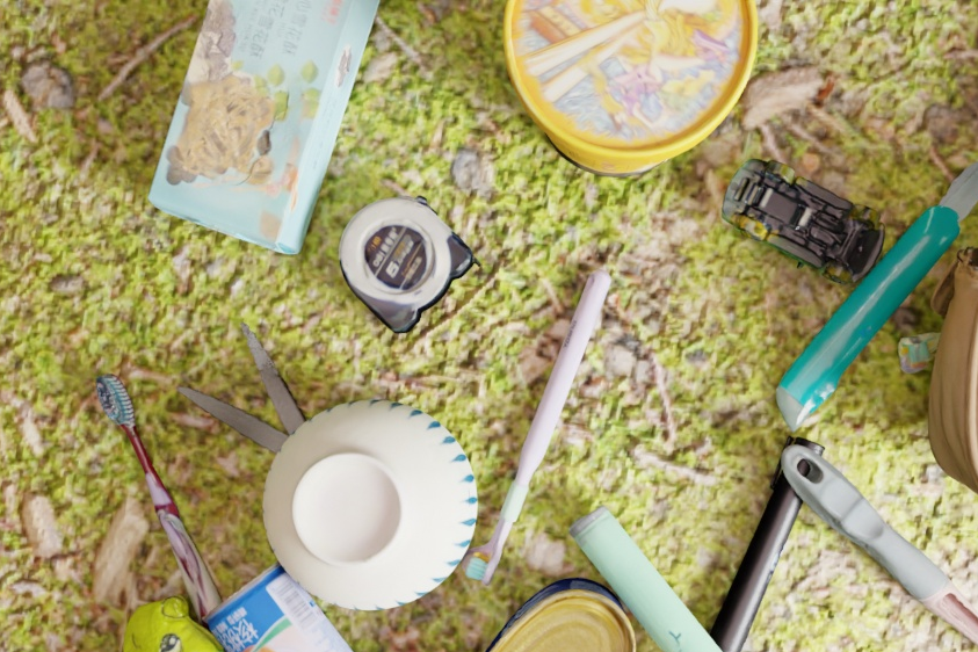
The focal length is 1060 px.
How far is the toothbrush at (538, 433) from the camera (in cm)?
60.2
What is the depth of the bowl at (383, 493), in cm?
56.7
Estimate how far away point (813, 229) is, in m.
0.57
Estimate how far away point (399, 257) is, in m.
0.58
